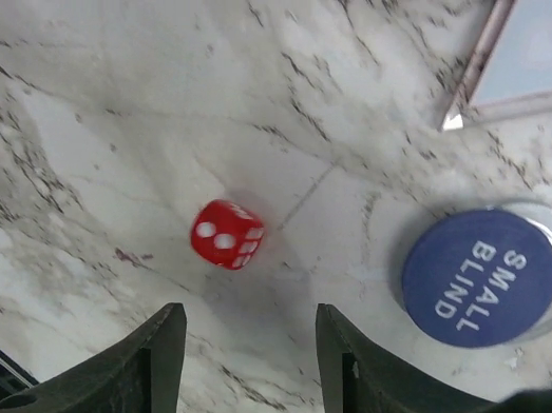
Input: Say whether the red die at pixel column 227, row 229 is less than 6 centimeters from the pincer tips.
A. Yes
B. No
Output: A
Input: Say whether the blue button at pixel column 481, row 262 is less than 3 centimeters from the pincer tips.
A. No
B. Yes
Output: A
